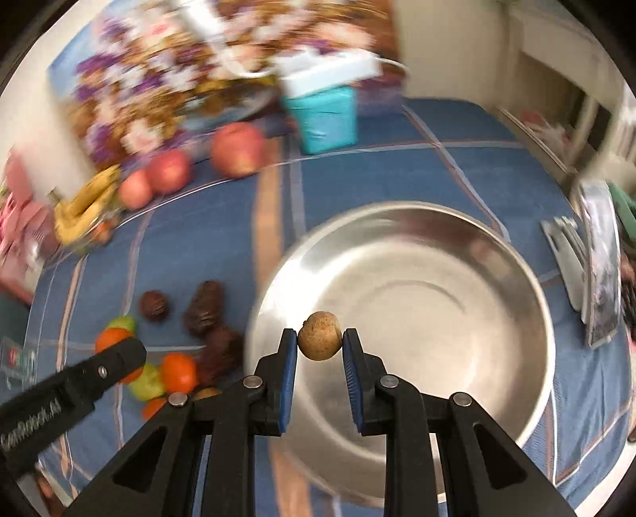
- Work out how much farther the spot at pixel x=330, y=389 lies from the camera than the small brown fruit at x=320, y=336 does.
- by 4.6 cm
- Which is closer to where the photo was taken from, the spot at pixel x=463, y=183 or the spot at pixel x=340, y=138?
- It's the spot at pixel x=463, y=183.
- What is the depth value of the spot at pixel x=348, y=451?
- Roughly 13.2 cm from the viewpoint.
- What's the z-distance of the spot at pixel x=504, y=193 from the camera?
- Estimated at 20.4 cm.
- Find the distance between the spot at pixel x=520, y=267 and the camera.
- The depth is 14.6 cm.
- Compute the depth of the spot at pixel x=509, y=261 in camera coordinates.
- Close to 15.4 cm.
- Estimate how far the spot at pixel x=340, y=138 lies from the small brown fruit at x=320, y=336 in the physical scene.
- Straight line: 26.2 cm.
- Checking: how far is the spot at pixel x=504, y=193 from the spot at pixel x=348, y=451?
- Best guess: 29.3 cm.
